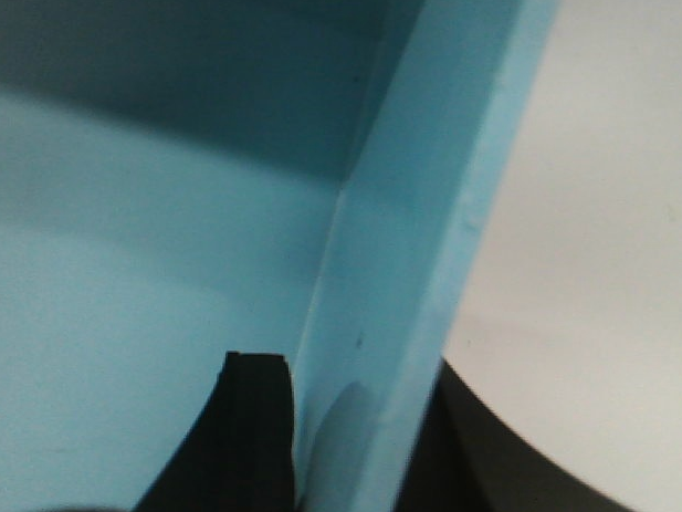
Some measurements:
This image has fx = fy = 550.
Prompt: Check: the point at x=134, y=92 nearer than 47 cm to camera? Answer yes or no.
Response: yes

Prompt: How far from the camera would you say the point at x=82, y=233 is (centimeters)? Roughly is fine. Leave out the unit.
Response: 19

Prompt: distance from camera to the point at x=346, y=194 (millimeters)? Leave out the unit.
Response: 180

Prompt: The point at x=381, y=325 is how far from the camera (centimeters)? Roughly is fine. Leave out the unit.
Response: 8

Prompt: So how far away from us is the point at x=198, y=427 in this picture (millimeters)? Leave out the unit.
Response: 87

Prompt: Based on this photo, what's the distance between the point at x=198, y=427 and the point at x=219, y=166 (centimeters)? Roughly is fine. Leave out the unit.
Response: 13

